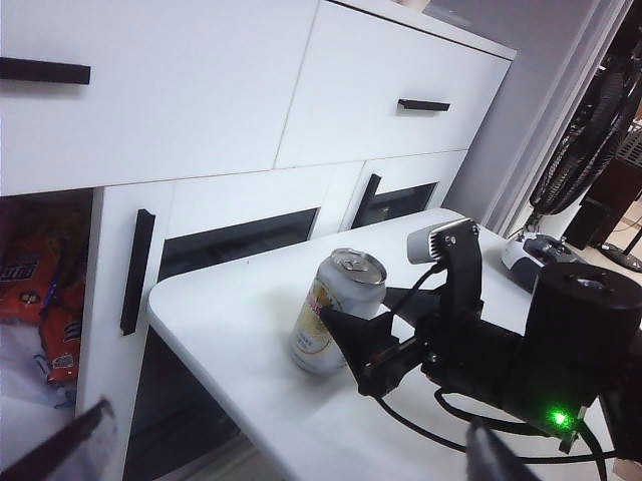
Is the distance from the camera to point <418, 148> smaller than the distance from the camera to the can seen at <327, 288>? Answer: Nope
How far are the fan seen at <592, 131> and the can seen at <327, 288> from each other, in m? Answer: 1.05
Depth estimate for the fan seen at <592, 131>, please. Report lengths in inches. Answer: 45
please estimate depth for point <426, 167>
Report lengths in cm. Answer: 88
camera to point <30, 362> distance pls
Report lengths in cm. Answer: 68
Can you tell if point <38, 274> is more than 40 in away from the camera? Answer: Nope
